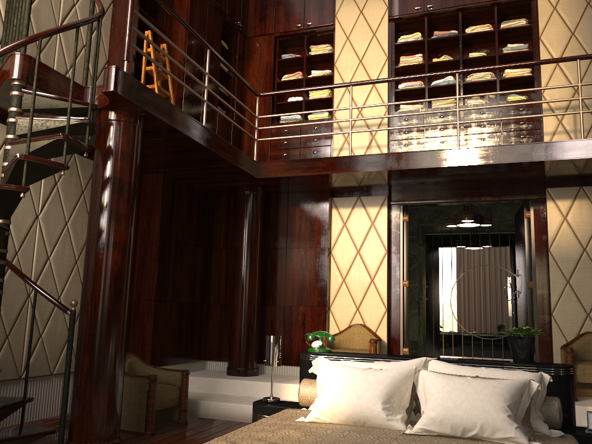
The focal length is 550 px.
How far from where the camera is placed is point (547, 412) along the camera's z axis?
2.70 metres

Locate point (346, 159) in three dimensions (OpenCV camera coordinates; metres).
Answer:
(0.47, -0.58, 5.09)

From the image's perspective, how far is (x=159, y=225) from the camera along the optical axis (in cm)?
517

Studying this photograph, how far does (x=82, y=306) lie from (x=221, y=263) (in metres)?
2.64

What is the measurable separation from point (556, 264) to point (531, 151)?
1.17 metres

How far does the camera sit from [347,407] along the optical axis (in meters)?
2.50

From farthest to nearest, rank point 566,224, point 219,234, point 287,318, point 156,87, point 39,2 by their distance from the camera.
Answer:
point 219,234 > point 287,318 > point 566,224 > point 156,87 > point 39,2

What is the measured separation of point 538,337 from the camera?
5.10 m

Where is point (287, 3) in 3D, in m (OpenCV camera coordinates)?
(-0.11, -2.60, 6.52)

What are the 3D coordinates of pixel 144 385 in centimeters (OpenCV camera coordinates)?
(-111, 120, 398)

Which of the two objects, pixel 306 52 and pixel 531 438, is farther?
pixel 306 52

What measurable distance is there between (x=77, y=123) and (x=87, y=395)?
1652 millimetres

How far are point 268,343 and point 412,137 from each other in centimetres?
324

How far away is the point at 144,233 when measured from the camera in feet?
17.1

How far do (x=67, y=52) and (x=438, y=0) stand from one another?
12.5 feet

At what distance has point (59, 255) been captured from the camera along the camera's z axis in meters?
4.28

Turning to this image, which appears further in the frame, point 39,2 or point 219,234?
point 219,234

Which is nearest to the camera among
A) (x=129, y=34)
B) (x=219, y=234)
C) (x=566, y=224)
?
(x=129, y=34)

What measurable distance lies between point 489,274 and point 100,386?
5.19m

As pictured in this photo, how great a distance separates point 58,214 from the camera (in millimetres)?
4293

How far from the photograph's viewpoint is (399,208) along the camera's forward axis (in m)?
5.73

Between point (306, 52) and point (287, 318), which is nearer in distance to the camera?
point (287, 318)

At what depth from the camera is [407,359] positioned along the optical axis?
10.4 ft
